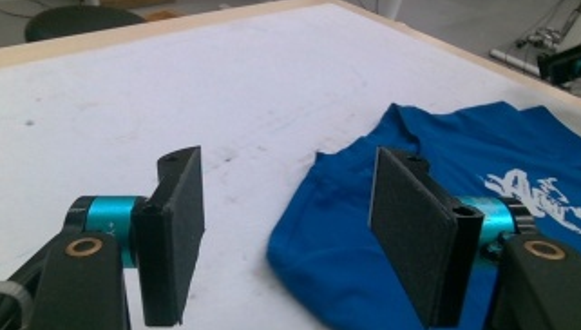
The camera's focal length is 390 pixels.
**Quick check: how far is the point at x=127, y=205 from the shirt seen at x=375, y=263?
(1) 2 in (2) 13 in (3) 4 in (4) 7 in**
4

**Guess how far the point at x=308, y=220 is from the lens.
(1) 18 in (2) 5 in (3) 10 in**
3

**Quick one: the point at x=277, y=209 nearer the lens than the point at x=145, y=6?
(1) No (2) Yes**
2

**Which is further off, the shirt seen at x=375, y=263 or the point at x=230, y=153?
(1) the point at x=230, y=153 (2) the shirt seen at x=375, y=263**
1

